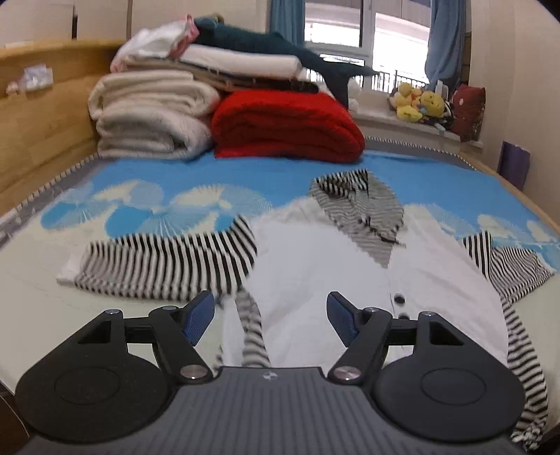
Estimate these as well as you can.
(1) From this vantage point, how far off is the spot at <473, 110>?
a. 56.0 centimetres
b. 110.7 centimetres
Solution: b
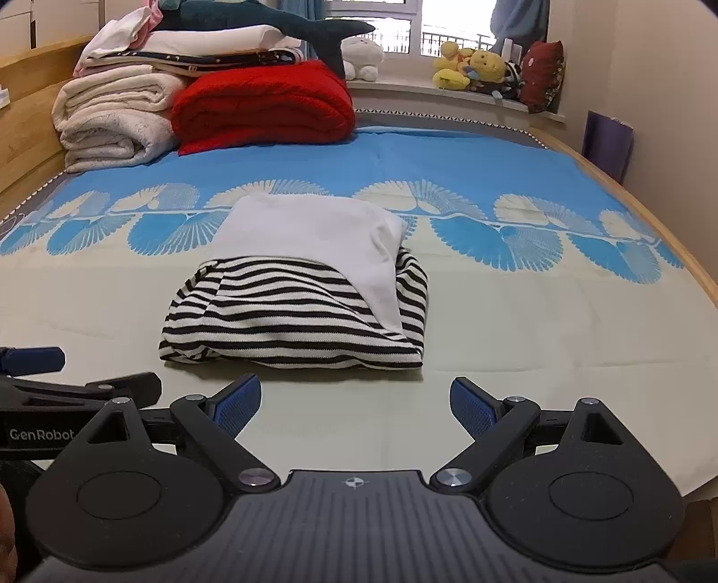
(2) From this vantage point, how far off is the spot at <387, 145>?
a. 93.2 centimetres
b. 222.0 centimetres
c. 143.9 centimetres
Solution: a
